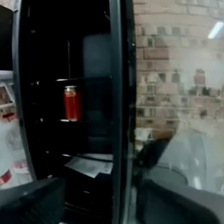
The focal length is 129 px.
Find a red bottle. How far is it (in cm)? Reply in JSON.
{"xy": [71, 104], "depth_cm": 42.4}
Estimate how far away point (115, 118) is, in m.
0.246
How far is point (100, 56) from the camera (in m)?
0.597
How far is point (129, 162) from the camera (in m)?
0.278
